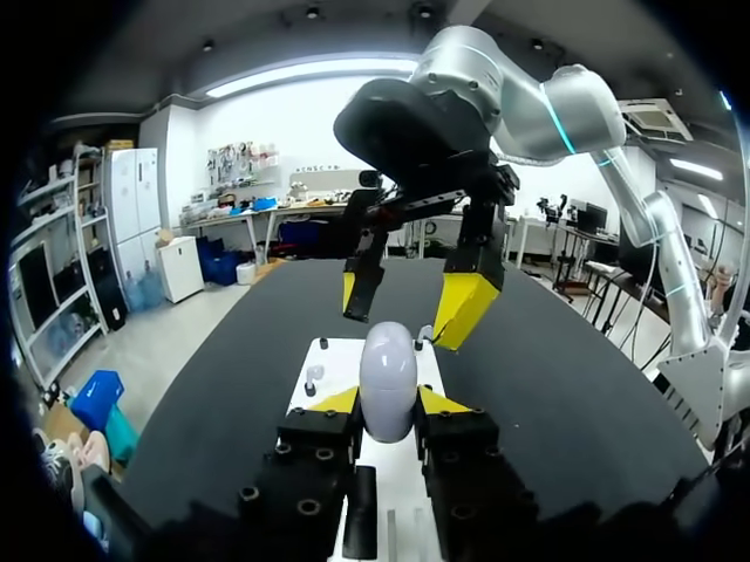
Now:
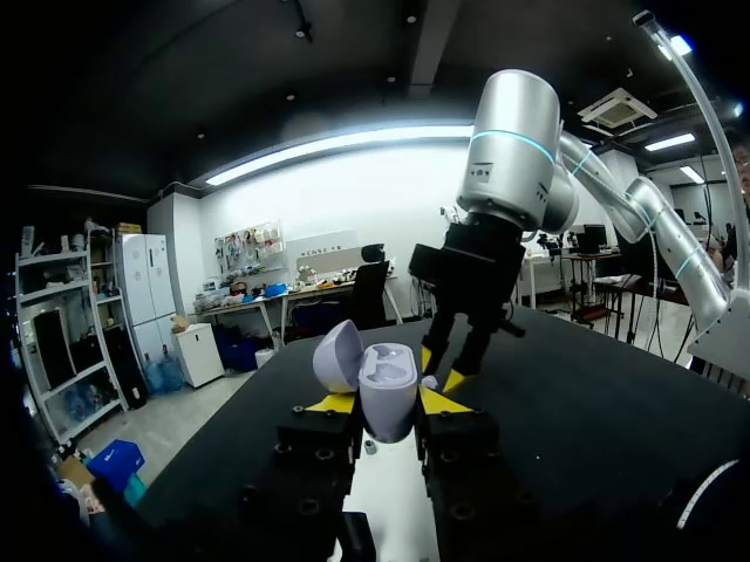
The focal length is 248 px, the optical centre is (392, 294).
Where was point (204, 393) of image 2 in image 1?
[183, 309]
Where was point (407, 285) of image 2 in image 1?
hidden
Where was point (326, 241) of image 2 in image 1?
[323, 160]
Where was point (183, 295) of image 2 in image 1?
[169, 208]
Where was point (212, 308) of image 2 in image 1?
[198, 220]
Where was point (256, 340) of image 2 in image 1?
[238, 253]
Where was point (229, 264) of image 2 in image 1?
[220, 175]
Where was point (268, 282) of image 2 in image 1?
[258, 195]
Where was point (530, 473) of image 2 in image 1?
[505, 441]
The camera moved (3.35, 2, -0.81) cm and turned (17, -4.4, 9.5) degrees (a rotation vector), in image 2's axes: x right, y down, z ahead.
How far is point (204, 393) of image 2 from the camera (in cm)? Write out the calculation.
Match in image 1: (183, 309)
Lens distortion: too large to triangulate
Depth by eye: about 177.7 cm
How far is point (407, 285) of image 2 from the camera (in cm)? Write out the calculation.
Match in image 1: hidden, so can't triangulate
Depth by eye: about 312.0 cm
